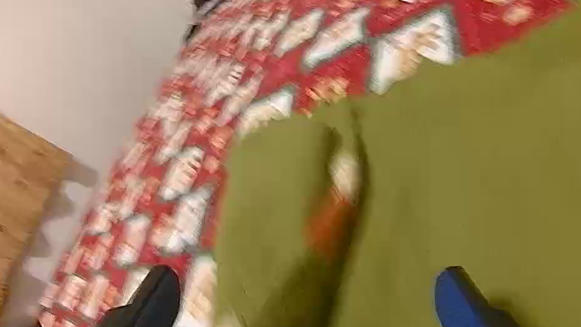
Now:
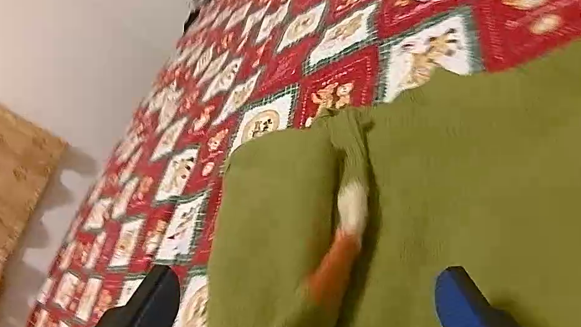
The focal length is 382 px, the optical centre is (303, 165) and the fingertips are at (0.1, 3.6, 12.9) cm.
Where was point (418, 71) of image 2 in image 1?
[406, 64]
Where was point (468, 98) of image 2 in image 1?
[450, 83]
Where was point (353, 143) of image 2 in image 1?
[346, 125]
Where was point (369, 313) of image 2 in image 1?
[362, 269]
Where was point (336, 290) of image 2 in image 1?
[331, 254]
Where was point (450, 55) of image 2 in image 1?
[434, 48]
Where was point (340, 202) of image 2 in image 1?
[335, 176]
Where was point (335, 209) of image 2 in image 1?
[330, 183]
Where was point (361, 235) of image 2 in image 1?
[355, 208]
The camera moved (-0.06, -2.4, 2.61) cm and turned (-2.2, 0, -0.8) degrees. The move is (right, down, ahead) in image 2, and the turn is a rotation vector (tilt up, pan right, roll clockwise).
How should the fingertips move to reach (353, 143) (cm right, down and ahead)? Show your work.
Match in image 1: (346, 125)
Lens distortion: small
Corrected for the turn = (346, 125) rotated by (2.2, 0, 0.8) degrees = (347, 111)
Parallax in y = 111 - 143 = -32 px
Pixels from centre = 111 - 165 = -54 px
Depth = (focal length * move down - pixels from centre * move ahead) / parallax = (382 * (-2.4) - (-54) * 2.61) / (-32) = (-916.8 - (-140.94)) / (-32) = -775.86 / (-32) = 24.2 cm
Right of the camera = (x - centre x) * depth / focal length = (353 - 303) * 24.2 / 382 = 3.2 cm
Down from the camera = (y - centre y) * depth / focal length = (143 - 165) * 24.2 / 382 = -1.4 cm
From the fingertips = (right, down, depth) - fingertips = (3.2, -1.4, 24.2) - (0.1, 3.6, 12.9) = (3.1, -5.0, 11.3) cm
Would the fingertips close on that exact spot? no
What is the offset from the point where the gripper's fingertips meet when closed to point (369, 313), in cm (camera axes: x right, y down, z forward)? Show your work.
Match in image 1: (362, 269)
Lens distortion: too large to triangulate
Depth by eye ≈ 17.5 cm
Right of the camera ≈ 3.2 cm
Down from the camera ≈ 7.2 cm
From the fingertips = (right, down, depth) - fingertips = (3.2, 7.2, 17.5) - (0.1, 3.6, 12.9) = (3.1, 3.6, 4.6) cm
Would the fingertips close on that exact spot? no
